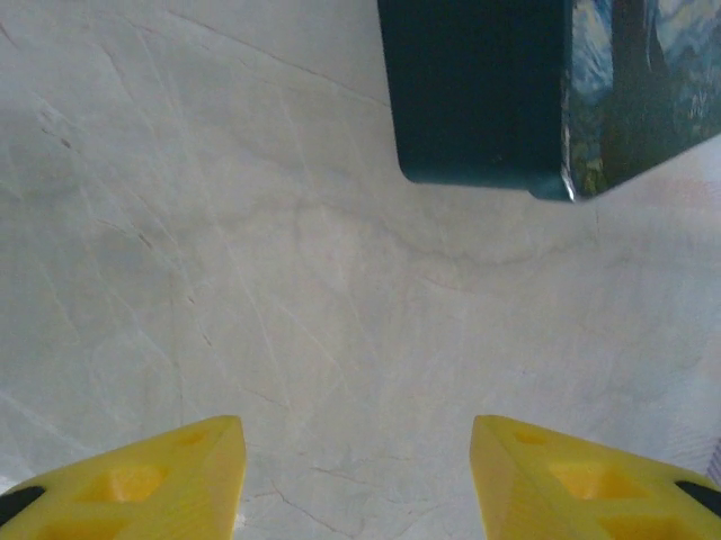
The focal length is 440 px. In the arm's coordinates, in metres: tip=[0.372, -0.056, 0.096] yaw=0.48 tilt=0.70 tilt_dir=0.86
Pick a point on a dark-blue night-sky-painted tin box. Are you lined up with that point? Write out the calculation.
Dark-blue night-sky-painted tin box: at (559, 98)
Where the gripper would land, going straight down: (217, 338)
Offset right in the image ≈ 0.070 m
Offset up in the image ≈ 0.074 m
Image right, in the arm's axes = (cos(yaw), sin(yaw)) = (cos(0.48), sin(0.48)) = (0.887, 0.462)
Image up, in the arm's axes = (-sin(yaw), cos(yaw)) = (-0.462, 0.887)
Move = offset right · image right + offset up · image up = 0.070 · (0.887, 0.462) + 0.074 · (-0.462, 0.887) = (0.028, 0.098) m
New position = tip + move = (0.372, -0.056) + (0.028, 0.098) = (0.400, 0.042) m
Distance to move = √(0.028² + 0.098²) = 0.102 m
Lined up (within 0.02 m)? 0.102 ≥ 0.02, so no
